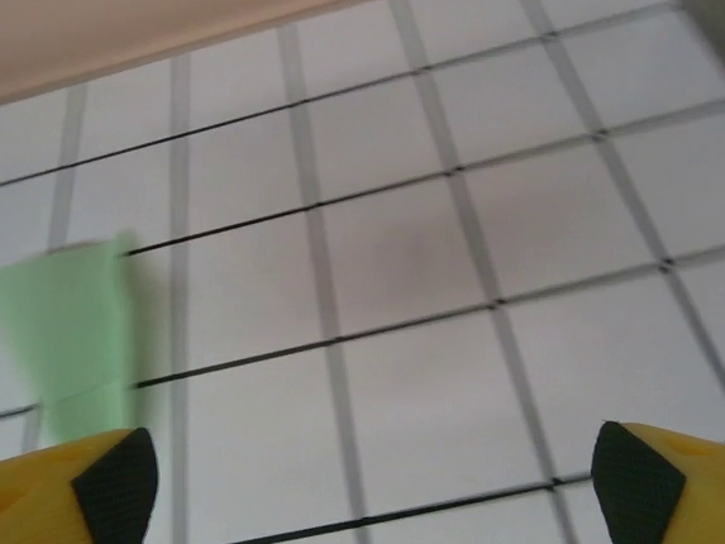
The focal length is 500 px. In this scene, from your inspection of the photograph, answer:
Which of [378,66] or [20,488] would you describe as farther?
[378,66]

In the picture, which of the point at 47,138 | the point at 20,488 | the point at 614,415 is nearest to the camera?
the point at 20,488

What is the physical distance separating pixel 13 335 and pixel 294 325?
0.205 metres

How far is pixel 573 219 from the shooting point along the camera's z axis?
1.016 ft

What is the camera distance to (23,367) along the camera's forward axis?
33.5 cm

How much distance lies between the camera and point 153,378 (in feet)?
1.030

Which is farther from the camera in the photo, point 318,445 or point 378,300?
point 378,300

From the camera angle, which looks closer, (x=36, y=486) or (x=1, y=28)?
(x=36, y=486)

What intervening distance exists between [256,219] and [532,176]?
0.190 metres

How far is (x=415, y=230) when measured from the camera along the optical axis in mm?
326

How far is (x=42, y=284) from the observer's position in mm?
363

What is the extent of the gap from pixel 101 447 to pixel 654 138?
357 mm

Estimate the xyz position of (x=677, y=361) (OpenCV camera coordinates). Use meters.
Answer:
(0.168, 0.048, 0.264)

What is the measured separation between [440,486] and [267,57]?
0.359 meters

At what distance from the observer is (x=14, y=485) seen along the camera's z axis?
7.1cm

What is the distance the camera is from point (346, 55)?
1.340 ft

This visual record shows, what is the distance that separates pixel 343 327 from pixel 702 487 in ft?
0.810

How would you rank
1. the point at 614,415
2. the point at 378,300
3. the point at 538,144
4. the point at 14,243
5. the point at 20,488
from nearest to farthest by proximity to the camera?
the point at 20,488 < the point at 614,415 < the point at 378,300 < the point at 538,144 < the point at 14,243

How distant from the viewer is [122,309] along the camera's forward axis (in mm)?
340

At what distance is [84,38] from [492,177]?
393 millimetres

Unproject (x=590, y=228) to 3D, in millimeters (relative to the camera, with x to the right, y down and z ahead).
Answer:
(140, -27, 305)

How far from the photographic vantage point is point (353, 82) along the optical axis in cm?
39.3

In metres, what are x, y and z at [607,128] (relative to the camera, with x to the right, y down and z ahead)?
(0.166, -0.097, 0.334)
